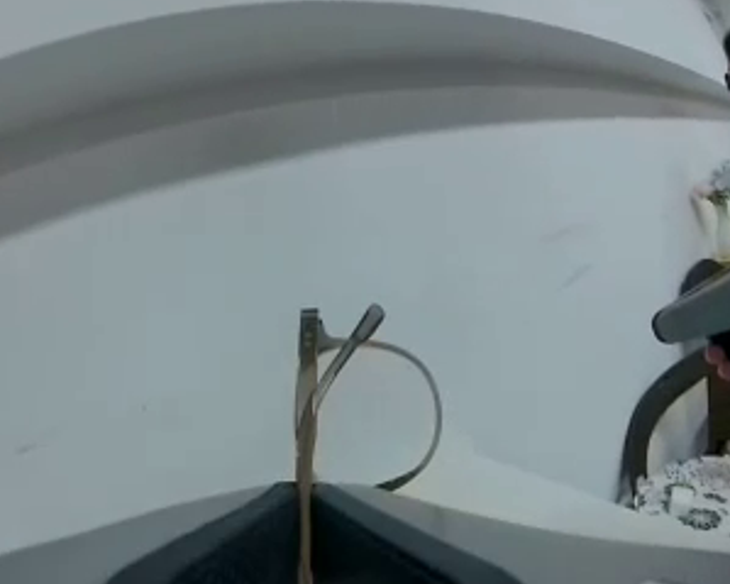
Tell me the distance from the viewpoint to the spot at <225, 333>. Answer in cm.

Around 49.8 centimetres.

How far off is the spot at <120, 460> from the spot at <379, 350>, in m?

~0.426 metres

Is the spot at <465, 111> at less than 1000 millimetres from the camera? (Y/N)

Y

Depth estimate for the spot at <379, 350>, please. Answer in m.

Around 0.595 metres.

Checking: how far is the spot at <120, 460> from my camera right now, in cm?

Roughly 40.9 centimetres from the viewpoint.

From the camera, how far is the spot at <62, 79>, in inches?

It's 13.9 inches away.

